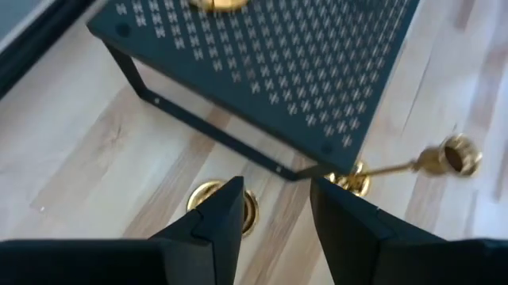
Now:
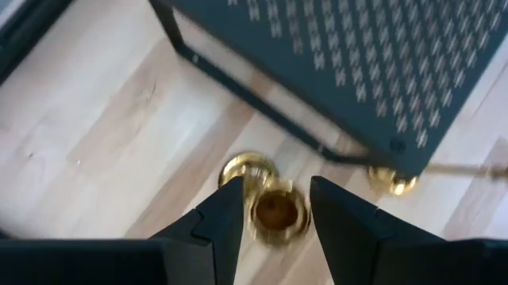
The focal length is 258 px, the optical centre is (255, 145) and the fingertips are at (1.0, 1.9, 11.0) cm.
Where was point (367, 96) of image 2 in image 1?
[298, 111]
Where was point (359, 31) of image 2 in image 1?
[285, 62]
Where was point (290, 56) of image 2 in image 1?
[230, 84]
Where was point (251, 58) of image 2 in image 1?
[196, 88]
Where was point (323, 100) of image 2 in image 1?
[262, 117]
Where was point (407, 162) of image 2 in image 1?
[337, 162]
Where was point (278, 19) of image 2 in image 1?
[218, 58]
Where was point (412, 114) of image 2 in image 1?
[336, 122]
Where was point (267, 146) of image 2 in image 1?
[230, 173]
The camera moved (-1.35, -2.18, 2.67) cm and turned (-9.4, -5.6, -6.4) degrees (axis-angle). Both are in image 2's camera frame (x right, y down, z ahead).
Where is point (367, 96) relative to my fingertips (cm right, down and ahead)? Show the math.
Same point in image 1: (298, 111)
Lens distortion: small
Without the rotation = (298, 111) rotated by (9.4, 5.6, 6.4) degrees = (333, 72)
Disparity in x = 333 − 367 = -34 px
Pixels from centre = 333 − 255 = 78 px
Depth = (focal length × move right − pixels from centre × move ahead) / disparity = (258 × (-1.35) − 78 × 2.67) / (-34) = (-348.3 − 208.26) / (-34) = -556.56 / (-34) = 16.4 cm
Right of the camera = (x − centre x) × depth / focal length = (367 − 255) × 16.4 / 258 = 7.1 cm
Down from the camera = (y − centre y) × depth / focal length = (96 − 145) × 16.4 / 258 = -3.1 cm
From the fingertips = (right, down, depth) − fingertips = (7.1, -3.1, 16.4) − (1.0, 1.9, 11.0) = (6.1, -5.0, 5.4) cm
Between the fingers? no
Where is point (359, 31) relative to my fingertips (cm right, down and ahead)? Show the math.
Same point in image 1: (285, 62)
Lens distortion: small
Without the rotation = (285, 62) rotated by (9.4, 5.6, 6.4) degrees = (326, 16)
Disparity in x = 326 − 359 = -33 px
Pixels from centre = 326 − 255 = 71 px
Depth = (focal length × move right − pixels from centre × move ahead) / disparity = (258 × (-1.35) − 71 × 2.67) / (-33) = (-348.3 − 189.57) / (-33) = -537.87 / (-33) = 16.3 cm
Right of the camera ≈ 6.7 cm
Down from the camera ≈ -7.3 cm
From the fingertips = (right, down, depth) − fingertips = (6.7, -7.3, 16.3) − (1.0, 1.9, 11.0) = (5.7, -9.2, 5.3) cm
Between the fingers? no
